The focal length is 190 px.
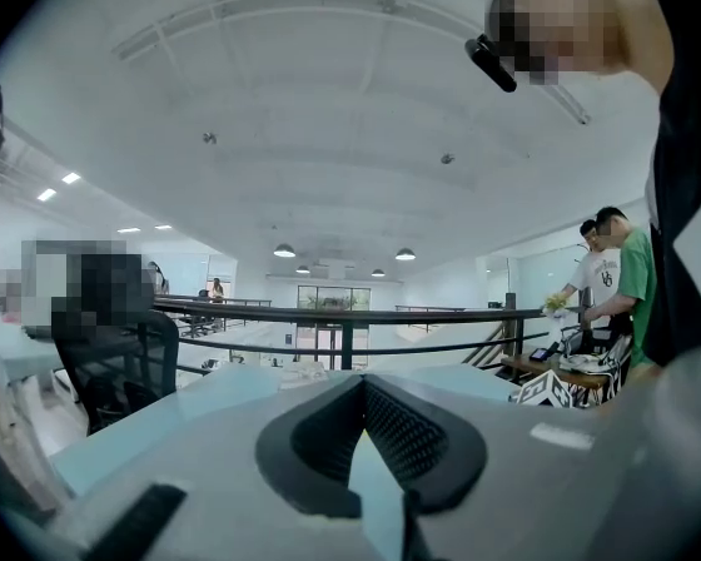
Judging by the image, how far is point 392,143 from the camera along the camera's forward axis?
2.696 metres

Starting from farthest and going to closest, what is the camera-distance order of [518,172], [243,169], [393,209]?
[393,209]
[243,169]
[518,172]

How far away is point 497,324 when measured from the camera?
9.151ft

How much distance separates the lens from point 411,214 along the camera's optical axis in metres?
4.836

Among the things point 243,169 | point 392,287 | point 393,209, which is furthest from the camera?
point 392,287

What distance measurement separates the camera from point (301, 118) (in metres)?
2.253

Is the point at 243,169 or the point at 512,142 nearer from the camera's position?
the point at 512,142

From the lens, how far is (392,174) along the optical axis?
11.354 feet

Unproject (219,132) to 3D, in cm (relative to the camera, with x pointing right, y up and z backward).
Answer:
(-211.3, 238.7, -225.6)

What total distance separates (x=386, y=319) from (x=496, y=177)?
158.11 inches

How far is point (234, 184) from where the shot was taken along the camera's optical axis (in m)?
3.669

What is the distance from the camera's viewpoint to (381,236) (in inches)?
226.35

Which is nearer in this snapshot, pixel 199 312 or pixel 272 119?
pixel 199 312

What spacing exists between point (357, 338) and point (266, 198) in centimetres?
657.4

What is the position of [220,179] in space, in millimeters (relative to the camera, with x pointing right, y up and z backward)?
(-2778, 2163, -3363)

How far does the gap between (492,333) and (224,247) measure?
6.144m

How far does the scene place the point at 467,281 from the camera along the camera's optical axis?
164.65 inches

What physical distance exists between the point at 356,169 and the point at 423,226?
111.99 inches

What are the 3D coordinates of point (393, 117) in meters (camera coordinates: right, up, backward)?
(0.592, 2.343, -2.184)

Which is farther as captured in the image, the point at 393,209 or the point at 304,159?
the point at 393,209

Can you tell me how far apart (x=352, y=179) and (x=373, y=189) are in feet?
1.831

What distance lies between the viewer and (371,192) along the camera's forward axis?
13.396 feet

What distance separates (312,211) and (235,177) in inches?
81.84
